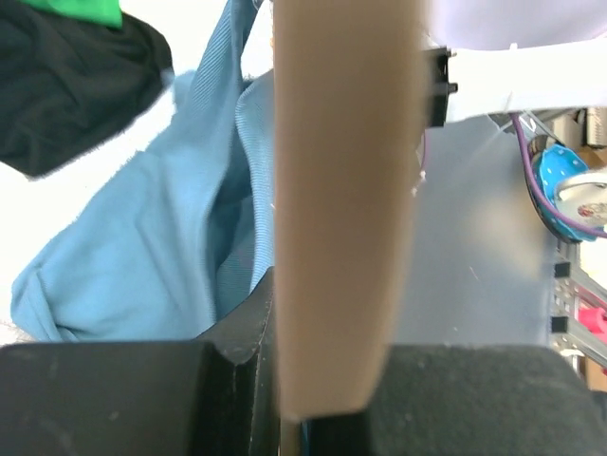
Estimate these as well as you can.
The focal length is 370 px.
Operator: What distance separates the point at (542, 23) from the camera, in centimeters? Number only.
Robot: 60.5
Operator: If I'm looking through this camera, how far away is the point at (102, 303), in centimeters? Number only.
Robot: 32.4
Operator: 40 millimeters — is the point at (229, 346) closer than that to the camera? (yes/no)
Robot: No.
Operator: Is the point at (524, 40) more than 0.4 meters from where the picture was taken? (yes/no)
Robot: Yes.
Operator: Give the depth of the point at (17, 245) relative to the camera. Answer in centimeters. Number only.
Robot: 31.5
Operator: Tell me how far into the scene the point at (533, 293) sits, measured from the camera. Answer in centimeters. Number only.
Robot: 64.3
